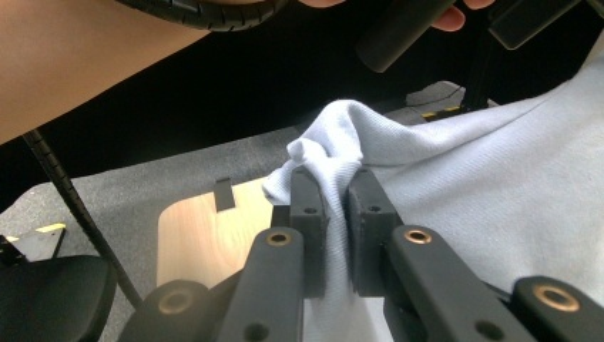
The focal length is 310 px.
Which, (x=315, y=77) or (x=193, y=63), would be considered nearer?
(x=193, y=63)

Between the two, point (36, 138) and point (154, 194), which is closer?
point (36, 138)

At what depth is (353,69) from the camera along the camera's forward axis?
1356mm

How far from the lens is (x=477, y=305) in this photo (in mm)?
50

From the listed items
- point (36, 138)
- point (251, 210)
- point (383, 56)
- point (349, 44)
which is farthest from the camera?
point (349, 44)

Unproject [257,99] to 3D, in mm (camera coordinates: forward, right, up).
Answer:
(1311, -188, 302)

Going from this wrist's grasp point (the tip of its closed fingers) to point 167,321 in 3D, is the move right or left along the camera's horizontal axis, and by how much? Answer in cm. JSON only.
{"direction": "left", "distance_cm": 3.1}

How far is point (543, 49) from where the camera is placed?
121.2 centimetres

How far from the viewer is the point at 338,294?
0.258ft

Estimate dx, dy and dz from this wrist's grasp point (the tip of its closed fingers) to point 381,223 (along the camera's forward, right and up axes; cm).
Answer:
(-3.7, 1.0, -0.6)

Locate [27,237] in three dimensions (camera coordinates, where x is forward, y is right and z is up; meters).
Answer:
(1.324, -1.179, -0.288)

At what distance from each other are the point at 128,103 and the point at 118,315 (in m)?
0.760

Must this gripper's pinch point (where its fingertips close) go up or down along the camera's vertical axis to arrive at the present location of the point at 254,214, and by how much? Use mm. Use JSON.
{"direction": "down", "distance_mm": 40}

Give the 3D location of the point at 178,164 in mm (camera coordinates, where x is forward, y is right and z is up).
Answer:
(1635, -649, 31)

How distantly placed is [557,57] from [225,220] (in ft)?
4.729

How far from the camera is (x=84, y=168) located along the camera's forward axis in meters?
1.310

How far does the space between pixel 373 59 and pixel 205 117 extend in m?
1.213

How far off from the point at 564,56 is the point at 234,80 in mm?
1258

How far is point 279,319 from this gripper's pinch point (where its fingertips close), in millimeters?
67

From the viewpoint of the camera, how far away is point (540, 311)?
0.164ft

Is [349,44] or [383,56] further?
[349,44]

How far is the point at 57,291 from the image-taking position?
246 millimetres

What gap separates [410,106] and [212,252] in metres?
1.624

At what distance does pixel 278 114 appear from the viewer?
4.527ft

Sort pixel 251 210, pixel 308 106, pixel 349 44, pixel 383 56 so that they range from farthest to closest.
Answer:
pixel 308 106
pixel 349 44
pixel 251 210
pixel 383 56

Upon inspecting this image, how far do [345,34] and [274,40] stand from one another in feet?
0.963

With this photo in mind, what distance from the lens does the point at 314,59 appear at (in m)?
1.275
